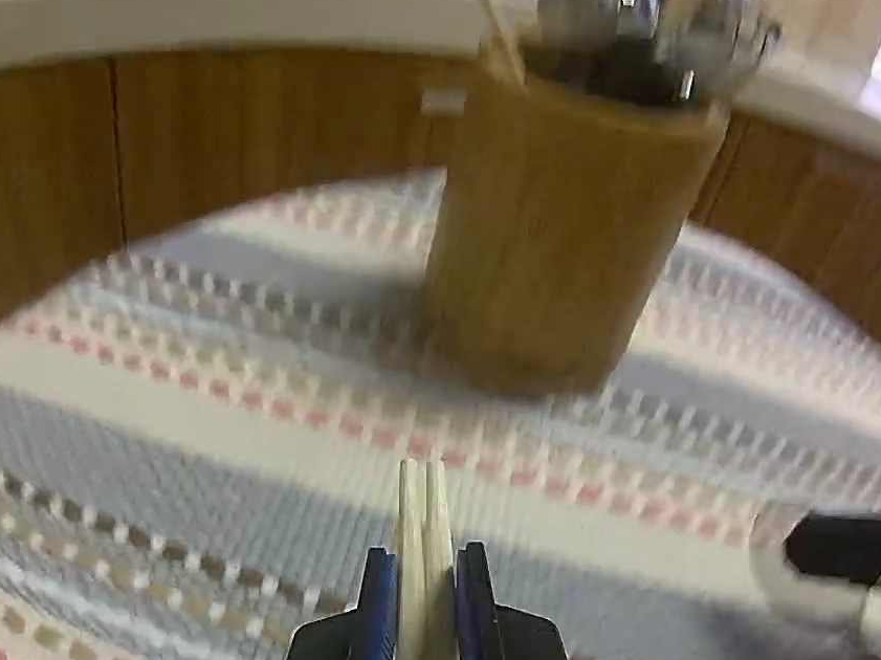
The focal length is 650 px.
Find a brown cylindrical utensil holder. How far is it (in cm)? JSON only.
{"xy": [567, 200], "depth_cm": 19.9}
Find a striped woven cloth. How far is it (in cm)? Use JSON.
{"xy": [102, 522], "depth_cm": 18.8}
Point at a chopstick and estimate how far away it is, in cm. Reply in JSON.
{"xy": [509, 40], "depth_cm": 19.9}
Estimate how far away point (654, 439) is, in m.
0.262
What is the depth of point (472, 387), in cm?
26.2
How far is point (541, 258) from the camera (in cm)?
21.8
